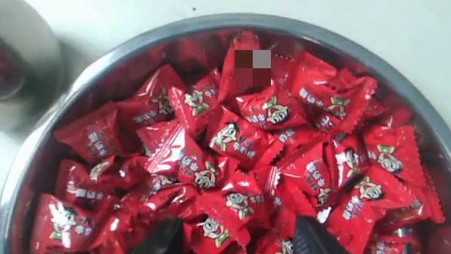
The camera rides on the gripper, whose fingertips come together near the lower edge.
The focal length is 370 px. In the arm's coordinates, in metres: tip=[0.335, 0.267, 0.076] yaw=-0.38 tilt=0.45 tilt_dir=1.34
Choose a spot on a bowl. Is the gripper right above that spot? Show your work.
Bowl: at (113, 78)
Spot straight below the gripper: (245, 220)
Error right in the picture: about -0.069 m
Error up in the picture: about 0.070 m
Picture right, in the arm's axes = (cos(yaw), sin(yaw)) = (cos(-0.38), sin(-0.38)) = (0.929, -0.371)
Picture up, in the arm's axes = (-sin(yaw), cos(yaw)) = (0.371, 0.929)
Move = error right * picture right + error up * picture up = -0.069 * (0.929, -0.371) + 0.070 * (0.371, 0.929) = (-0.038, 0.091) m
Target = tip + move = (0.335, 0.267) + (-0.038, 0.091) = (0.297, 0.358) m
Length of the move = sqrt((-0.038)^2 + 0.091^2) = 0.099 m
Lined up (within 0.02 m)? 0.099 >= 0.02, so no
